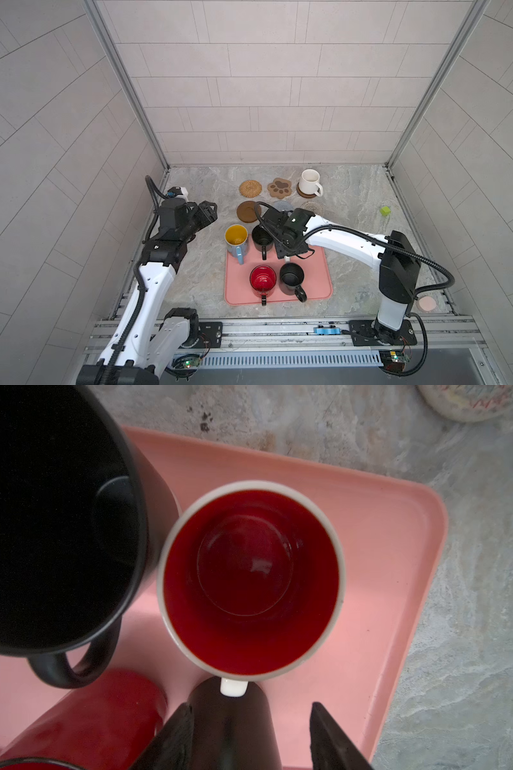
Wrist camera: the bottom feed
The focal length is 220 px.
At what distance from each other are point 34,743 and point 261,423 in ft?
0.736

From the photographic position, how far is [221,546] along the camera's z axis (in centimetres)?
16.3

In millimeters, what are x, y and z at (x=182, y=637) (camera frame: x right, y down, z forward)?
(-36, 27, 101)

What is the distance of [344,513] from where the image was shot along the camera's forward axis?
177mm

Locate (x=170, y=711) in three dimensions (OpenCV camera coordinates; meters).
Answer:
(-0.081, 0.118, 0.192)

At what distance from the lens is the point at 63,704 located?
0.131 meters

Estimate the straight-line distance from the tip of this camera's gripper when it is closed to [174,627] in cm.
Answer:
4.9

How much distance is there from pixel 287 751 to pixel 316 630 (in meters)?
0.178

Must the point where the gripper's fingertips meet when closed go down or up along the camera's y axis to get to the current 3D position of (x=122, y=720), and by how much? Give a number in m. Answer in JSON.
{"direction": "down", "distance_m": 0.033}

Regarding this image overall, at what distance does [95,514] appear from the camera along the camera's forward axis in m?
0.156

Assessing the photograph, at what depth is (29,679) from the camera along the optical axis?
17.4cm

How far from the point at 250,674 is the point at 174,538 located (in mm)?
68

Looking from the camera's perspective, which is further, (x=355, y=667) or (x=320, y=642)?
(x=355, y=667)

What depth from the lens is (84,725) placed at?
0.117m

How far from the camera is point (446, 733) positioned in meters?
0.231

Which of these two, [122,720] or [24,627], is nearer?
[24,627]

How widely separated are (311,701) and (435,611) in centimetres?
13.7

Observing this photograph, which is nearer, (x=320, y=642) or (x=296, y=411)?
(x=320, y=642)

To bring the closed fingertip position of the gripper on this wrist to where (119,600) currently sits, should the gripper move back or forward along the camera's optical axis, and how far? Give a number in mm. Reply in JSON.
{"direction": "back", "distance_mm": 19}

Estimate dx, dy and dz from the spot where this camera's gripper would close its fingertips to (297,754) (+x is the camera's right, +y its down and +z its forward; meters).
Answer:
(0.048, 0.115, 0.124)

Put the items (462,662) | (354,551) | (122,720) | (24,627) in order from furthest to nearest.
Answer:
(462,662), (354,551), (122,720), (24,627)

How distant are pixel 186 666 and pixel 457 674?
10.46 inches

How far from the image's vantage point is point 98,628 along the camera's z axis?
0.240ft

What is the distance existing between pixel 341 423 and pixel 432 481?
0.084m

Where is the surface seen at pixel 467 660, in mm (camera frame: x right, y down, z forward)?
(206, 76, 216)

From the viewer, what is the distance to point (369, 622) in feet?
0.641

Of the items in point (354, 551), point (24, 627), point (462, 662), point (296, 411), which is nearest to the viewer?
point (24, 627)
